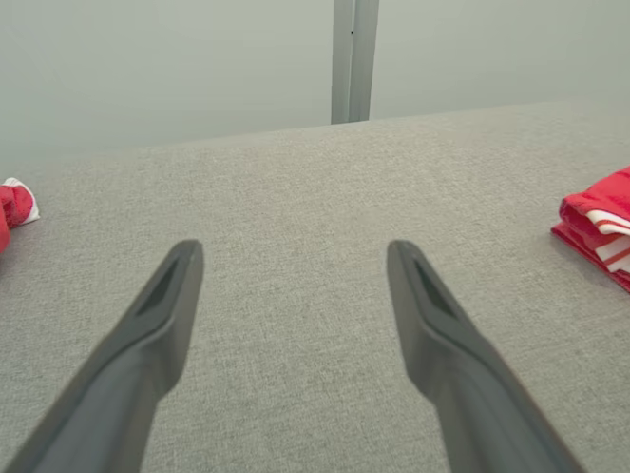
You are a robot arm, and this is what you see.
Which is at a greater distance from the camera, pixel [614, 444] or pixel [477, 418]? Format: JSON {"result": "pixel [614, 444]"}
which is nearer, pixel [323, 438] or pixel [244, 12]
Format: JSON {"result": "pixel [323, 438]"}
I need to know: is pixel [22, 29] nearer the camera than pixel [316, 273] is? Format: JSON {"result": false}
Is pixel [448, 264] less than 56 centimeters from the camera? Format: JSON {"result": true}
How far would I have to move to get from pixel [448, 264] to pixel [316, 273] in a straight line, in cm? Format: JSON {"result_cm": 8.3}
